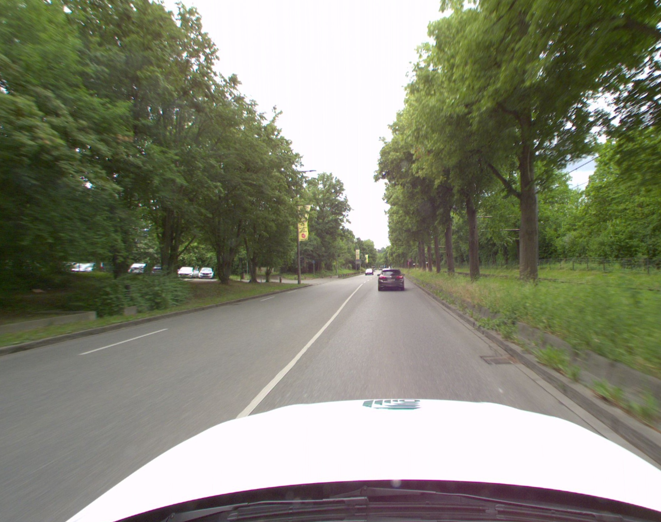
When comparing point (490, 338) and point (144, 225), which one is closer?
point (490, 338)

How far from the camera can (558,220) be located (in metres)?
38.5

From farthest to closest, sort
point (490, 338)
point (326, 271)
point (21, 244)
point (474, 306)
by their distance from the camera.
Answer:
point (326, 271), point (21, 244), point (474, 306), point (490, 338)

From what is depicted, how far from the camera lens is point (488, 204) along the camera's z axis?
59.8 ft

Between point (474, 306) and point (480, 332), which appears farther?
point (474, 306)

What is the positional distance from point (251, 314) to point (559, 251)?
1448 inches

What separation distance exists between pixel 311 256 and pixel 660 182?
54452 mm

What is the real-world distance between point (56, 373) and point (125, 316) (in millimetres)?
7176

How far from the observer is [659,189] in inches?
229

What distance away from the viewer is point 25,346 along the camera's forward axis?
8.84 metres

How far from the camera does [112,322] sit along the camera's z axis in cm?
1157

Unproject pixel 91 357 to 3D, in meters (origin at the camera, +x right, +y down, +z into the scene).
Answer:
(-4.34, 1.78, 7.36)

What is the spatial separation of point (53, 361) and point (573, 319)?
8.83m

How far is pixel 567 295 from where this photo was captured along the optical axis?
579cm

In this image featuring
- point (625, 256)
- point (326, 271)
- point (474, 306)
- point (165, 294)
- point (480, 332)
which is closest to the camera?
point (480, 332)

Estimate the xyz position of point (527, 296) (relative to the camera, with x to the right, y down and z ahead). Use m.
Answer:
(4.05, 0.72, 6.67)

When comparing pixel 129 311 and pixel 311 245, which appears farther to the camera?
pixel 311 245

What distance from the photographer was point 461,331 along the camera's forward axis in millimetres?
8007

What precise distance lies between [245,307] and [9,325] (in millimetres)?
7274

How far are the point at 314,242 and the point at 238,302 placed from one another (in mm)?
40591

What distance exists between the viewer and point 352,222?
61062mm

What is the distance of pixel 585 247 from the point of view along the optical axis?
105 ft

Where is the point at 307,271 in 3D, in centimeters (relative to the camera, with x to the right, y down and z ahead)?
(-324, 177, 5859)
